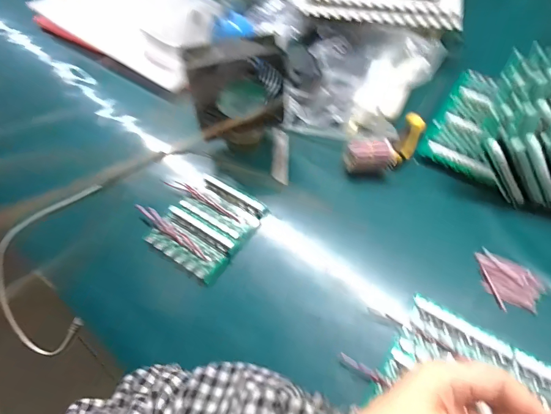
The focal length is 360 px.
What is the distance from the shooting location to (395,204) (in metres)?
0.477

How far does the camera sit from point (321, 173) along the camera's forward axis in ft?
1.653

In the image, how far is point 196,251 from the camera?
16.52 inches

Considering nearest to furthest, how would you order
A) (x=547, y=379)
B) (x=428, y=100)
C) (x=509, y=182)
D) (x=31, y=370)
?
(x=547, y=379)
(x=509, y=182)
(x=428, y=100)
(x=31, y=370)

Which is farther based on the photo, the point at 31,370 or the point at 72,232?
the point at 31,370

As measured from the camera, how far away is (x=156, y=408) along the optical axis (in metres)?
0.266

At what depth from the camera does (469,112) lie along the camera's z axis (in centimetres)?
50.8

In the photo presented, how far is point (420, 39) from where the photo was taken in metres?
0.541

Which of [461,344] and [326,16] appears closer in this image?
[461,344]

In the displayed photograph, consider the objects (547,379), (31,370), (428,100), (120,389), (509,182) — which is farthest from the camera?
(31,370)

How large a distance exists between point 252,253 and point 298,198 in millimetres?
107

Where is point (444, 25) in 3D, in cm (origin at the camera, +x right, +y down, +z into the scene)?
(25.7, -27.5, 53.8)

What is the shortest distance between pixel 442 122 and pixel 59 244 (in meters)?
0.552

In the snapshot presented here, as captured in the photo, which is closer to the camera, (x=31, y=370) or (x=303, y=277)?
(x=303, y=277)

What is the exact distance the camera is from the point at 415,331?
37.2cm

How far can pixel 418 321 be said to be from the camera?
1.242 feet

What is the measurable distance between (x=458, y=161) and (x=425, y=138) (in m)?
0.057

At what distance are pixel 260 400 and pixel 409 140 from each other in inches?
14.84

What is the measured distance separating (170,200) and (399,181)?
1.003 ft

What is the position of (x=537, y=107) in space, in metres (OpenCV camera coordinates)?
(0.309, -0.117, 0.419)

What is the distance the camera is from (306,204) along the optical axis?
1.596ft

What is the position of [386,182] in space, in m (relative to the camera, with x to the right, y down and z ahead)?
(0.151, -0.034, 0.485)

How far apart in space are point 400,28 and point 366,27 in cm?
5.2
